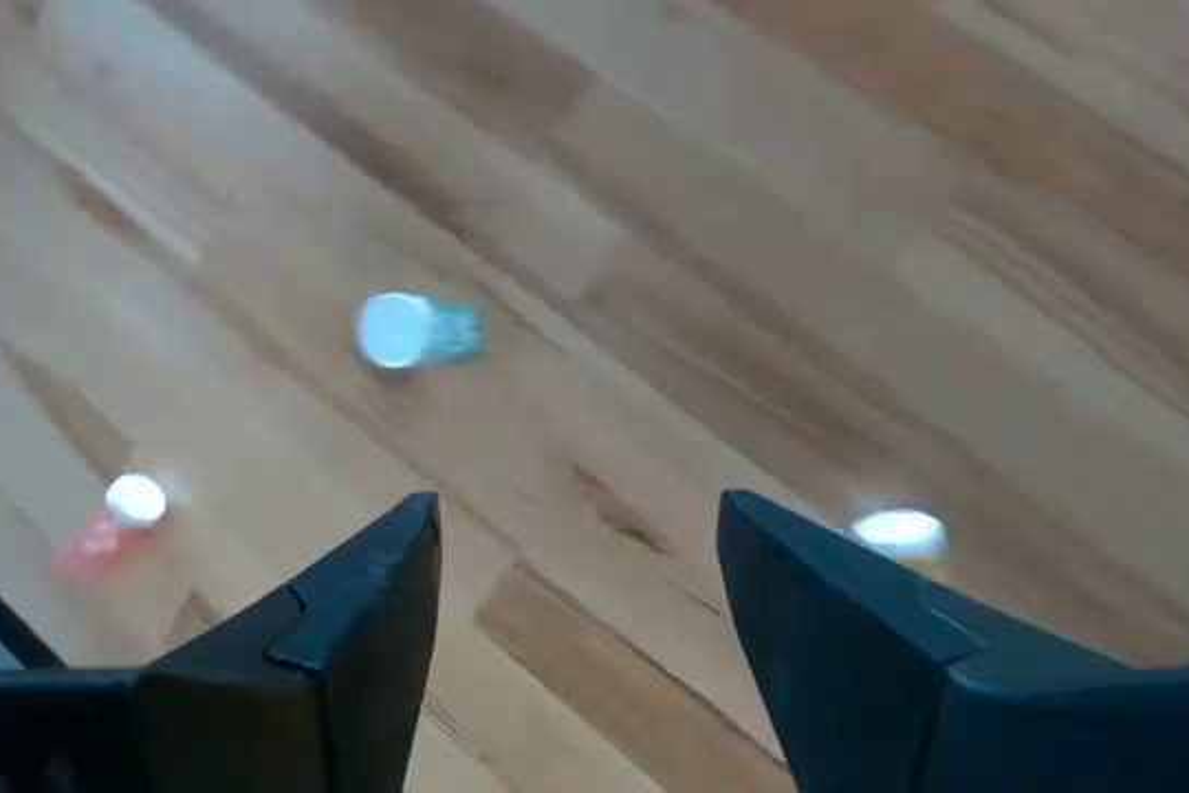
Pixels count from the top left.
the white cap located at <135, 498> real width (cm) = 2.7
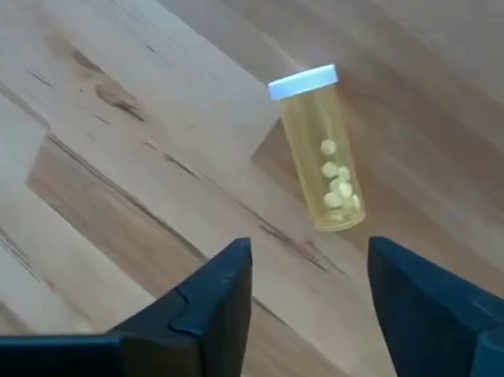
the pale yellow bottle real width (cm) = 2.5
